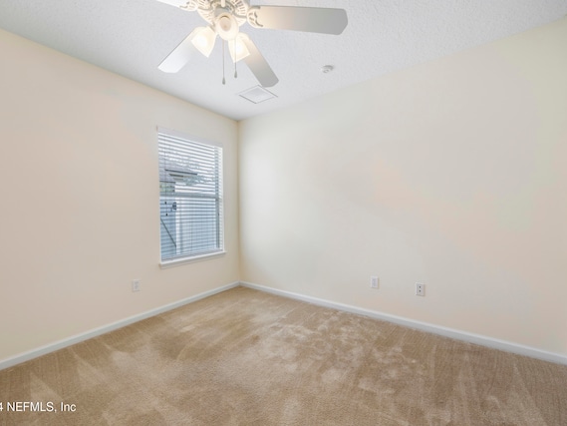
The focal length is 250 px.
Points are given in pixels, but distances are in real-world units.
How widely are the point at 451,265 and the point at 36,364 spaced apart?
3.55 metres

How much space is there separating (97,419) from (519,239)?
3.19 meters

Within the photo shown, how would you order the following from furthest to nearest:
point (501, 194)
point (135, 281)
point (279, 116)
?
point (279, 116) > point (135, 281) > point (501, 194)

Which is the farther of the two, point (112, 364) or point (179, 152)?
point (179, 152)

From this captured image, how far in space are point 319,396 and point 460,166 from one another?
2.18 m

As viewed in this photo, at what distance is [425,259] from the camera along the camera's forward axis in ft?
7.95

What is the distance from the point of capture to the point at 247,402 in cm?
160

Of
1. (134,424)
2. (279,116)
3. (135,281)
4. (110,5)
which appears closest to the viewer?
(134,424)

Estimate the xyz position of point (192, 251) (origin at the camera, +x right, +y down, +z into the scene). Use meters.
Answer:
(-1.21, 0.52, 3.36)

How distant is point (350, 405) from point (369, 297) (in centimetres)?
136

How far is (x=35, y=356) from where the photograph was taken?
6.79 feet

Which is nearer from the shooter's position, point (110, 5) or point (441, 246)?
point (110, 5)

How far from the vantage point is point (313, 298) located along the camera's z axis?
3187 millimetres

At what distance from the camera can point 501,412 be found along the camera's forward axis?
1.47 m

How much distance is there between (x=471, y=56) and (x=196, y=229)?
3459mm

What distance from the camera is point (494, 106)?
6.83ft

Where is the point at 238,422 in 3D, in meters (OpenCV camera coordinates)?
(-0.26, 1.20, 1.45)

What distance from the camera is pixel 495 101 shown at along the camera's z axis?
2076mm

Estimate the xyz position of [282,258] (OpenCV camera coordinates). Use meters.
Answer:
(-0.01, 0.63, 3.48)

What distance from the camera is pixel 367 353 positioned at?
209 centimetres

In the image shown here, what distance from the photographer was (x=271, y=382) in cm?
177

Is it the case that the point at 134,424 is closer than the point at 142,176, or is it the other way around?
the point at 134,424

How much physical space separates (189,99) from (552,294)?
13.1 ft
